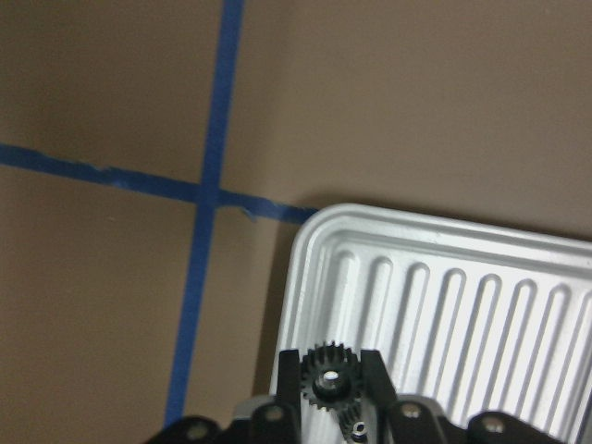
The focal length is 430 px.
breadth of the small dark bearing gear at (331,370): 2 cm
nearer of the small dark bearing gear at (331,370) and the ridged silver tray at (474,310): the small dark bearing gear
